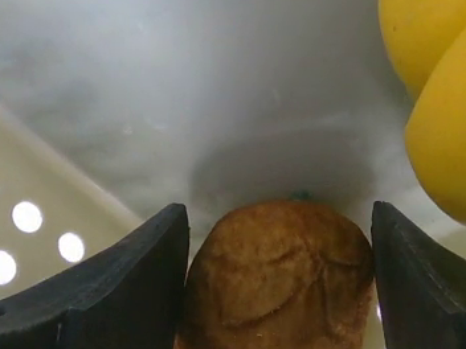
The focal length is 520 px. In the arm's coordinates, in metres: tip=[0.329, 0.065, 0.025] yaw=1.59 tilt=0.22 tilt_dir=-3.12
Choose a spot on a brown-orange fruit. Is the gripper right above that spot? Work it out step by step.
Brown-orange fruit: pixel (279, 279)
Spot straight below the gripper: (281, 212)
Gap right in the picture ≈ 0.001 m
Gap up in the picture ≈ 0.003 m
Picture right, in the arm's axes = (cos(yaw), sin(yaw)) = (cos(1.59), sin(1.59)) = (-0.019, 1.000)
Picture up, in the arm's axes = (-sin(yaw), cos(yaw)) = (-1.000, -0.019)
Move = gap right × picture right + gap up × picture up = 0.001 × (-0.019, 1.000) + 0.003 × (-1.000, -0.019) = (-0.003, 0.001) m
New position = tip + move = (0.329, 0.065) + (-0.003, 0.001) = (0.326, 0.066) m
Distance to move = √((-0.003)² + 0.001²) = 0.003 m
Lined up (within 0.02 m)? 0.003 < 0.02, so yes
